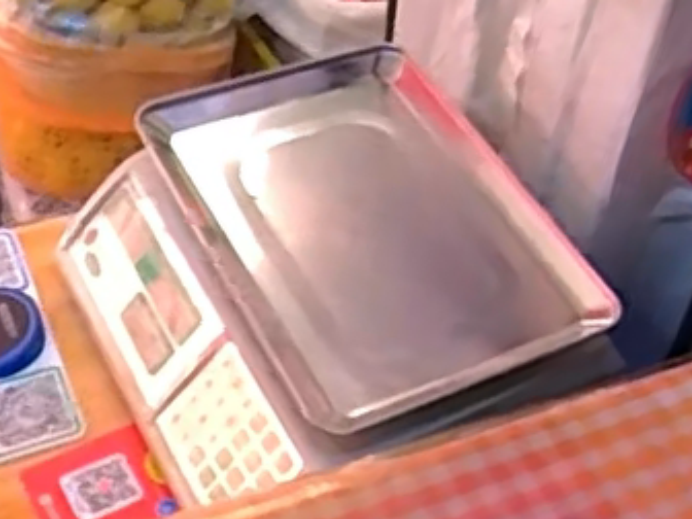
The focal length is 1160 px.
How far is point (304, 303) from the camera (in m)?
0.781
